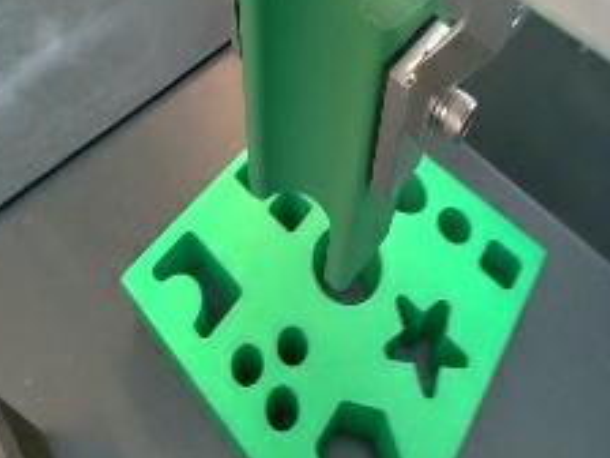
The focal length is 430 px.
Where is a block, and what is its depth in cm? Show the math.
Position in the image: (388, 374)
Edges: (231, 441), (476, 196)
Span in pixels = √((476 − 231)² + (441 − 196)²) = 346 px
Physical span ≈ 23.5 cm
Distance from the camera = focal length × physical span / span in pixels = 430 × 23.5 / 346 = 29.2 cm
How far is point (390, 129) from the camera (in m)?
0.121
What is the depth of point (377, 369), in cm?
28.2
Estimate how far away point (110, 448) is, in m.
0.302
